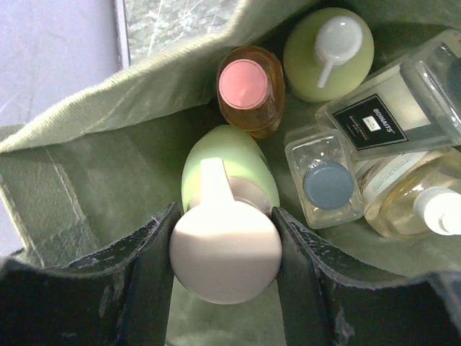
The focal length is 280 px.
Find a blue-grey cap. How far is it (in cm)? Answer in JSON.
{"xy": [328, 184], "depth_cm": 19.9}
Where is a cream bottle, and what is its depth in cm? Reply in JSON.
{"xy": [226, 252], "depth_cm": 11.2}
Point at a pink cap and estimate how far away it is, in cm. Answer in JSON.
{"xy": [248, 86], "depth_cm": 17.5}
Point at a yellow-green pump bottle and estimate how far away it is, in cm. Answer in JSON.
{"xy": [328, 50], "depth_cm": 19.4}
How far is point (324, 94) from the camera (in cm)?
25.7
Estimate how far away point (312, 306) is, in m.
0.077
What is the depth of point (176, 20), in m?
0.371
